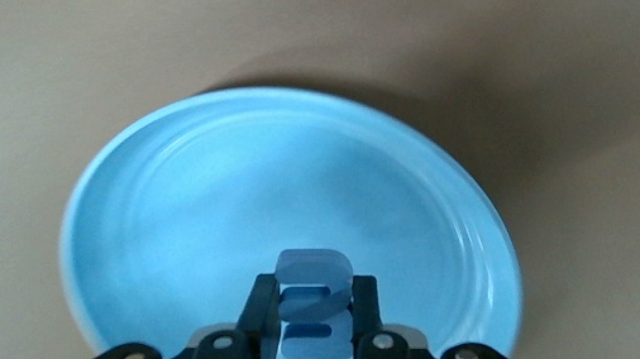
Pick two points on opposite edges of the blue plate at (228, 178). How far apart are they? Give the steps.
Actual size ≈ 18.0 cm
Edge pixels: (63, 223), (500, 221)
Size in pixels = √((500 - 63)² + (223 - 221)²) = 437 px
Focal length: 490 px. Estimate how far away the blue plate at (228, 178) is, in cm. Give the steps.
Distance from the camera = focal length × actual size / size in pixels = 490 × 18.0 / 437 = 20.2 cm
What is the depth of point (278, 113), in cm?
19.2
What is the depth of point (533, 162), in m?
0.200
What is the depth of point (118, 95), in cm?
20.5
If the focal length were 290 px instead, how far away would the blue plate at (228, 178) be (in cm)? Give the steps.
Distance from the camera = focal length × actual size / size in pixels = 290 × 18.0 / 437 = 11.9 cm
